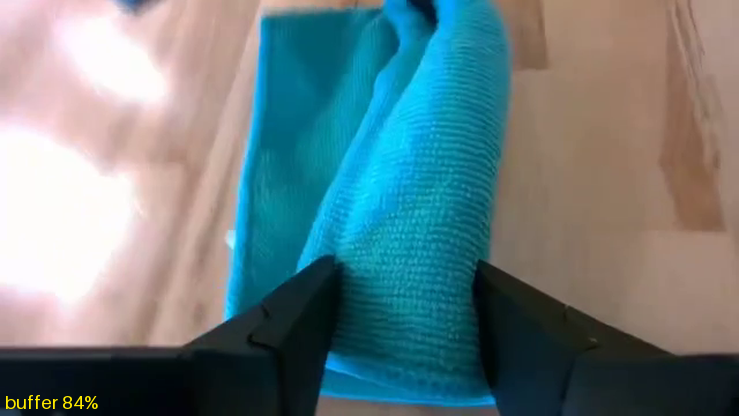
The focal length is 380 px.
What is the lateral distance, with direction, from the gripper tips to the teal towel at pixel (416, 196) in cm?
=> right by 0.2
